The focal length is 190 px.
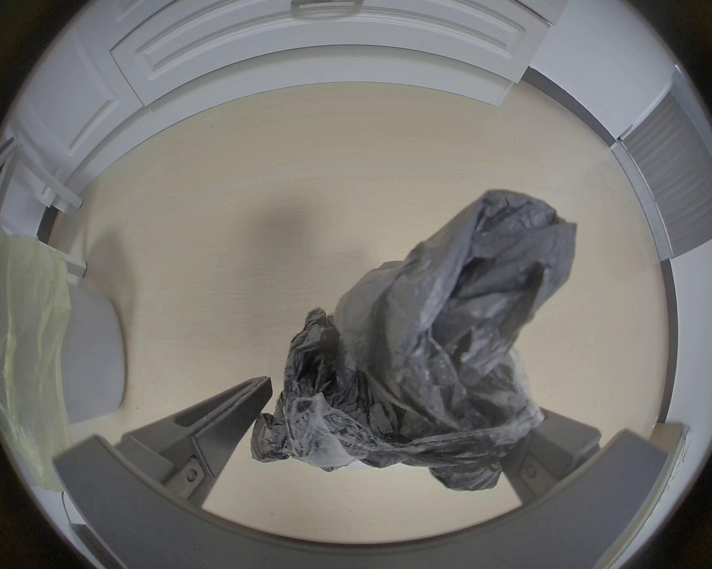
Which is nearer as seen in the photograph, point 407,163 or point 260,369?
point 260,369

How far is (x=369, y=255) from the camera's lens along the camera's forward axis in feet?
0.62

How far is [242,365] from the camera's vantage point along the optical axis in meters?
0.16

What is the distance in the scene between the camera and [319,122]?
23.4cm

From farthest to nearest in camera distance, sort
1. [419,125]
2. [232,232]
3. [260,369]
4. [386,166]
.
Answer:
1. [419,125]
2. [386,166]
3. [232,232]
4. [260,369]

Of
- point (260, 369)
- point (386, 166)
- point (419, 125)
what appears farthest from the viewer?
point (419, 125)

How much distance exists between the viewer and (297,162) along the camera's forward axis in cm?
21.3

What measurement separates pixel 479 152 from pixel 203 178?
42.3 cm

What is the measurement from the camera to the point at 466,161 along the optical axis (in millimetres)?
230

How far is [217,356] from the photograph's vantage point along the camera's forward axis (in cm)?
16.0

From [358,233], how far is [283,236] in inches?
3.08

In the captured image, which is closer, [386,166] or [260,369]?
[260,369]

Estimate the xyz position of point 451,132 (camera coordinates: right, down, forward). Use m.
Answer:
(0.158, -0.252, 0.245)

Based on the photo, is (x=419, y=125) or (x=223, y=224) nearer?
(x=223, y=224)

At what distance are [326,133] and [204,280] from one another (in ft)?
0.82

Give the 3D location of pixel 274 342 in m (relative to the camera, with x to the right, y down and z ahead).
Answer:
(-0.075, 0.053, 0.167)

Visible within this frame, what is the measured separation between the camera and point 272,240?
18.9 centimetres

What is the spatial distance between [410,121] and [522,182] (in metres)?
0.21

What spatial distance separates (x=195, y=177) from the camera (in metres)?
0.21

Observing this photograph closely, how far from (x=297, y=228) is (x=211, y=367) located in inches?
6.68

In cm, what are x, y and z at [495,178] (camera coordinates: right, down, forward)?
(21.0, -16.0, 22.8)

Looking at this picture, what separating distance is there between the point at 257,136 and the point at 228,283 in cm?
22.8

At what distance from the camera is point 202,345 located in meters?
0.16
